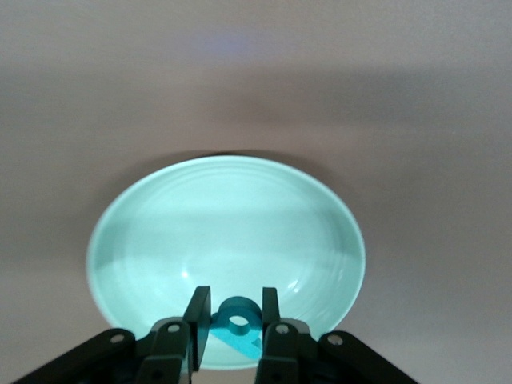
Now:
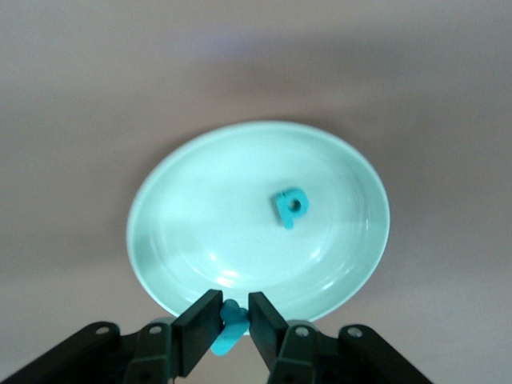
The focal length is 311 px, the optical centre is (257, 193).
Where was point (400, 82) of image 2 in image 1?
[392, 132]
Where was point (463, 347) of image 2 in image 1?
out of view
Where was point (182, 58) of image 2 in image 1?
[174, 75]
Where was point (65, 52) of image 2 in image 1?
[54, 51]
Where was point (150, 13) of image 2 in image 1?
[147, 27]
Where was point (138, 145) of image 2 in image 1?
[117, 154]
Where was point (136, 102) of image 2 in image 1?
[121, 111]
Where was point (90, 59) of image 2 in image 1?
[80, 62]
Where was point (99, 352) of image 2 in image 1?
on the gripper
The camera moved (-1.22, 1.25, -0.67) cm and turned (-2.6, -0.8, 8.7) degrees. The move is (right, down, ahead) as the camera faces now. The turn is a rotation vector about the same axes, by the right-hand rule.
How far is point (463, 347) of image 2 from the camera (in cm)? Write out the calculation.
Match in image 1: out of view, so can't triangulate
Depth by eye: about 37.6 cm
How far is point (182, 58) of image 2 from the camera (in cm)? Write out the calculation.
Match in image 1: (174, 75)
Lens distortion: small
With the camera's turn undone = (174, 75) rotated by (2.6, 0.8, -8.7) degrees = (159, 73)
Disparity in x = 159 - 182 = -23 px
Pixels from centre = 159 - 257 = -98 px
Depth = (focal length * move right - pixels from centre * move ahead) / disparity = (311 * (-1.22) - (-98) * (-0.67)) / (-23) = (-379.42 - 65.66) / (-23) = -445.08 / (-23) = 19.4 cm
